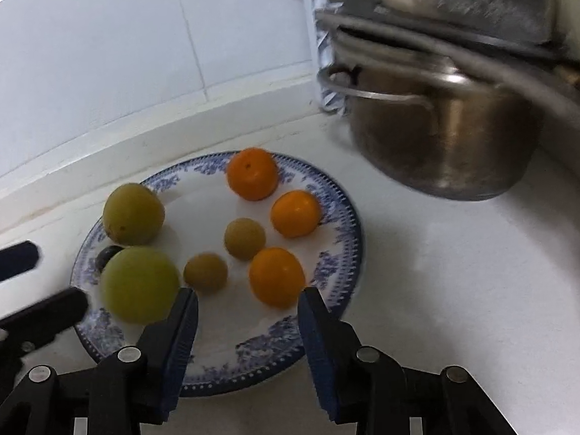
Prompt: Which direction on screen, down or up, brings the large orange @ [252, 176] to the blue-patterned white plate @ [247, 342]?
Response: down

Prompt: Would the large orange @ [252, 176] be too wide to fit between fingers spread 70 mm apart?
Response: no

Prompt: Which is true of the large orange @ [252, 176] compared with the blue-patterned white plate @ [247, 342]: it is farther from the camera, or it is closer to the camera?
Response: farther

